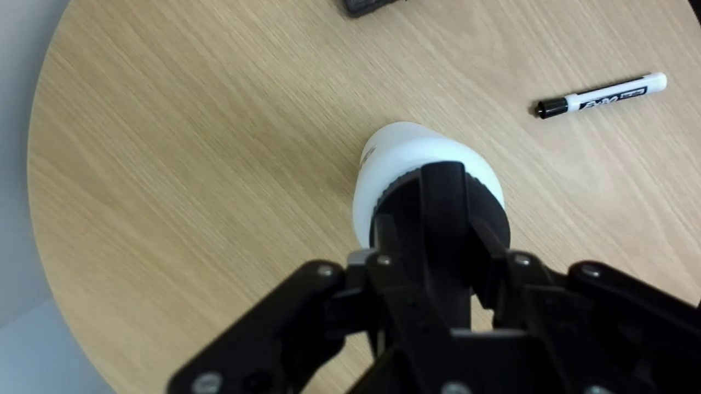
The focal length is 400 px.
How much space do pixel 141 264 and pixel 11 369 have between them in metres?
0.688

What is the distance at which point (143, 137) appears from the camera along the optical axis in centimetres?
42.8

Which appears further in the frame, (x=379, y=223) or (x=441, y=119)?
(x=441, y=119)

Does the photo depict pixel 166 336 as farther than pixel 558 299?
Yes

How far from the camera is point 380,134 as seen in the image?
14.59 inches

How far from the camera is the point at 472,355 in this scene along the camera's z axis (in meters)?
0.089

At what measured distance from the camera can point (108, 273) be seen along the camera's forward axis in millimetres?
467

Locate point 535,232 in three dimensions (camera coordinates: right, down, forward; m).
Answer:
(0.199, 0.037, 0.440)

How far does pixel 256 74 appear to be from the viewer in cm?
40.9

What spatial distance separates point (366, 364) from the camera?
19.31 inches

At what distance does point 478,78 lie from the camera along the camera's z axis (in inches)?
15.89

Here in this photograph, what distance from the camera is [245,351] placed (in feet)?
0.288

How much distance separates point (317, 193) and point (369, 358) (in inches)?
8.47

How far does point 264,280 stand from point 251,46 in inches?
10.04

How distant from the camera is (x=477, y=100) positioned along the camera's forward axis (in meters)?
0.409

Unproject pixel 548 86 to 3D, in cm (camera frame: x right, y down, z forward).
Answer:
(19.6, -11.3, 40.4)

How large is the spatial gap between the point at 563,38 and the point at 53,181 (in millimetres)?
555

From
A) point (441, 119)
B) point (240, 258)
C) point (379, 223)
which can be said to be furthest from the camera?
point (240, 258)

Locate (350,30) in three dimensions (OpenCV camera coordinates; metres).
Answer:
(-0.003, -0.166, 0.396)

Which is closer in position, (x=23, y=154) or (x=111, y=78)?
(x=111, y=78)

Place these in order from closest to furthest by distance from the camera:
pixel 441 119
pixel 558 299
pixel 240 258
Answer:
pixel 558 299
pixel 441 119
pixel 240 258

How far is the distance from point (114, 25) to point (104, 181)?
163mm

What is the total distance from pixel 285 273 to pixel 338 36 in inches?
10.32
